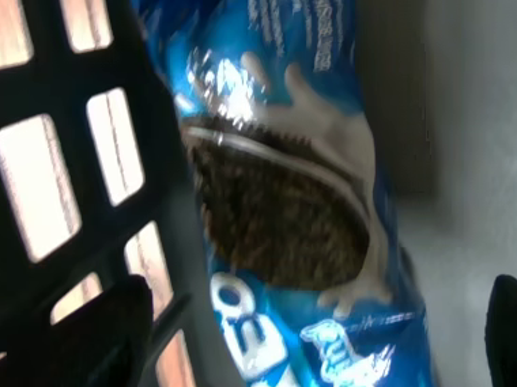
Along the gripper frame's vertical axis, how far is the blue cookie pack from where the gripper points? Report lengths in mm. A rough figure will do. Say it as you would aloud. up fifty-seven millimetres
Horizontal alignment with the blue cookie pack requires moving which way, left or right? left
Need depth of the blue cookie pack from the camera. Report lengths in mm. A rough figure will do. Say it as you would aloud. ninety-five millimetres
